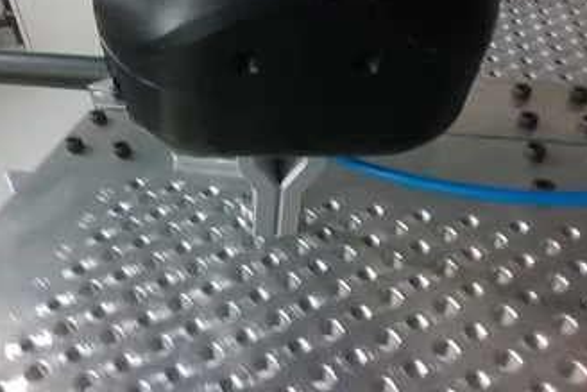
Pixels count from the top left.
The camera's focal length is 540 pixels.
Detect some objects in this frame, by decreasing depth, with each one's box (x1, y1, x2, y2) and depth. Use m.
black bolt: [88, 109, 107, 125]; 0.330 m
black bolt: [512, 82, 532, 102]; 0.311 m
black bolt: [64, 136, 86, 154]; 0.307 m
black bolt: [113, 141, 132, 159]; 0.300 m
black bolt: [517, 111, 539, 131]; 0.288 m
black bolt: [524, 141, 548, 163]; 0.266 m
black bolt: [533, 179, 557, 192]; 0.247 m

